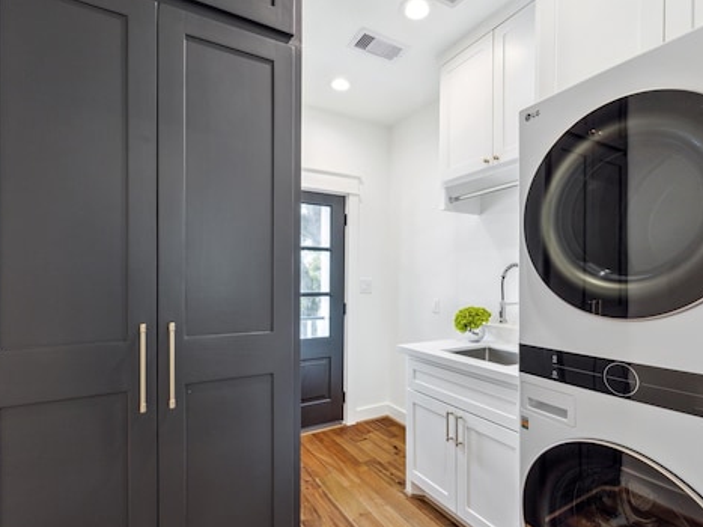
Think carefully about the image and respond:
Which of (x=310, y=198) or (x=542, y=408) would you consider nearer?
(x=542, y=408)

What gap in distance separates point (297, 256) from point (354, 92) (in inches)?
88.0

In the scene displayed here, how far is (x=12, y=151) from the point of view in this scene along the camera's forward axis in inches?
40.5

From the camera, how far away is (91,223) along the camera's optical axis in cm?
110

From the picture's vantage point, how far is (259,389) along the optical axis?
129 centimetres

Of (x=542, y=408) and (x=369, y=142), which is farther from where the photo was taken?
(x=369, y=142)

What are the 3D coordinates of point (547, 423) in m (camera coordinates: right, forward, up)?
(0.57, 1.12, -0.47)

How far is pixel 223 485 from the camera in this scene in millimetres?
1224

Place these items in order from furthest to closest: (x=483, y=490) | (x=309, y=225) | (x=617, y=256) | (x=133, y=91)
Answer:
(x=309, y=225)
(x=483, y=490)
(x=133, y=91)
(x=617, y=256)

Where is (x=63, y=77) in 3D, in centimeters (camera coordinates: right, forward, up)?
(-72, 109, 47)

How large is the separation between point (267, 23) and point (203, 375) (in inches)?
44.3

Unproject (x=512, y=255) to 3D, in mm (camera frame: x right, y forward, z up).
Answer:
(1034, 2530, 48)

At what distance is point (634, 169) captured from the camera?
37.6 inches

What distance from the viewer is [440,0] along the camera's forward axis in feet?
6.94

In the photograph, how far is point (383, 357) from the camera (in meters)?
3.72

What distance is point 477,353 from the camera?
8.05 ft

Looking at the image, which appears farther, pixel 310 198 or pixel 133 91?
pixel 310 198

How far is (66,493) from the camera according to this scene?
1049mm

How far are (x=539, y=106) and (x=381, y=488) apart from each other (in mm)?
2268

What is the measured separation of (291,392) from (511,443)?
3.29 ft

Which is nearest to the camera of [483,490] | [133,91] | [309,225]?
[133,91]

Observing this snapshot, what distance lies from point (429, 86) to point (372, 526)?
2.92 meters

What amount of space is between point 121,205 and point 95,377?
1.51 ft
